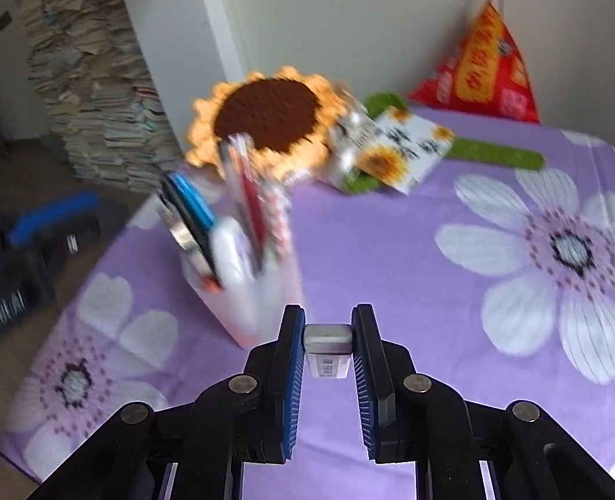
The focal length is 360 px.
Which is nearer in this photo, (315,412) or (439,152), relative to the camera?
(315,412)

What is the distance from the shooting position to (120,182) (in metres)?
1.36

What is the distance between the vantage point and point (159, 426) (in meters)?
0.07

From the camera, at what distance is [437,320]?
0.848 feet

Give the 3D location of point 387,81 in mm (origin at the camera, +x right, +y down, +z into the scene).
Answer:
(153, -326, 628)

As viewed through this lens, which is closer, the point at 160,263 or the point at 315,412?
the point at 315,412

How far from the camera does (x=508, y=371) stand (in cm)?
22.0

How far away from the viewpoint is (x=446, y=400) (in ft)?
0.24

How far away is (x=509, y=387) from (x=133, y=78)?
1121 millimetres

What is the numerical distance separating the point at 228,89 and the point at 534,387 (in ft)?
1.57

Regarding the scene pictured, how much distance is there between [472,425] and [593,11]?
2.192ft

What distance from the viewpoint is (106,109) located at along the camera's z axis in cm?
104.7

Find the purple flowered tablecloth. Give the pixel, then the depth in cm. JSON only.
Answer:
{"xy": [418, 198], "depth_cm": 34.3}

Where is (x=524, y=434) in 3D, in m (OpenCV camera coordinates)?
(0.045, 0.040, 0.058)

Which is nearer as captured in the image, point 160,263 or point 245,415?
point 245,415

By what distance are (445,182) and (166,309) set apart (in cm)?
30.3

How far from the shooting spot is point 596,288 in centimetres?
23.7

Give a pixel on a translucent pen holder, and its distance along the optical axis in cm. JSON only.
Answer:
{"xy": [266, 297], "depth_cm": 21.5}

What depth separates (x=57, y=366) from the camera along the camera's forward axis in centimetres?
28.3
